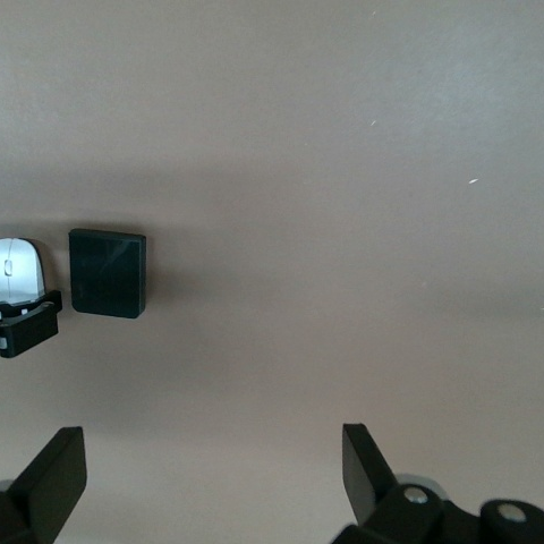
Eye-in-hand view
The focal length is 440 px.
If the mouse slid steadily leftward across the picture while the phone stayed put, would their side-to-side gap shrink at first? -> no
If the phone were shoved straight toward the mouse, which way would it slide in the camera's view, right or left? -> left
